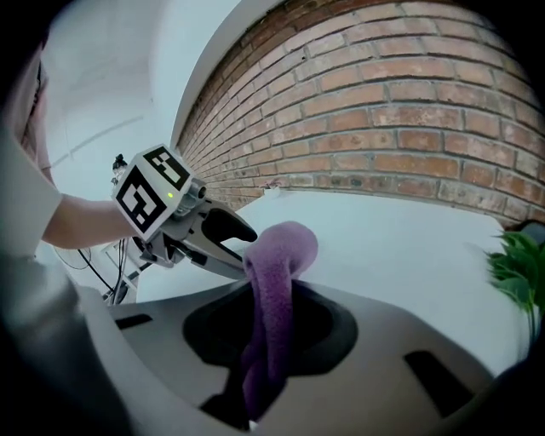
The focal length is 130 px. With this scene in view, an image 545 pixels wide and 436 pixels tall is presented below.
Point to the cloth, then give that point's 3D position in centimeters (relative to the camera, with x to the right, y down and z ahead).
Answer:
(271, 280), at (-0.2, 4.4, 8.1)

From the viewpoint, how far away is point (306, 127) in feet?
1.149

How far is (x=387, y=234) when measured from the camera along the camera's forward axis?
0.615 feet

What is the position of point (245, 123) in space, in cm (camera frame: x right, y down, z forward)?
(-12.5, -41.3, 50.0)

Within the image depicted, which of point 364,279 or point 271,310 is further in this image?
point 364,279

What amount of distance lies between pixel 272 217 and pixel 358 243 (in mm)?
227

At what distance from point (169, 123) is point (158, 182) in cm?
144.1

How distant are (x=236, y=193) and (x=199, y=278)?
0.730 meters

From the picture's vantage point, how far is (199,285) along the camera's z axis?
7.71 inches

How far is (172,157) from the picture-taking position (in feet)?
0.397

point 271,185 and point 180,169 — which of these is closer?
point 180,169

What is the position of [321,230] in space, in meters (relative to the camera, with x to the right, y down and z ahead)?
(0.099, 0.031, 0.255)

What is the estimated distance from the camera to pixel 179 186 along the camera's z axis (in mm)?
112

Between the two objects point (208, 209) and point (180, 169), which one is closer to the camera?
point (180, 169)

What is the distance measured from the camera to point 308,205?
36.9 cm

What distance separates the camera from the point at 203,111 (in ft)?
2.181

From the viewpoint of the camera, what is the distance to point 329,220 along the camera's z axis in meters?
0.278

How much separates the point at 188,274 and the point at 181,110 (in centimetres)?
106.7
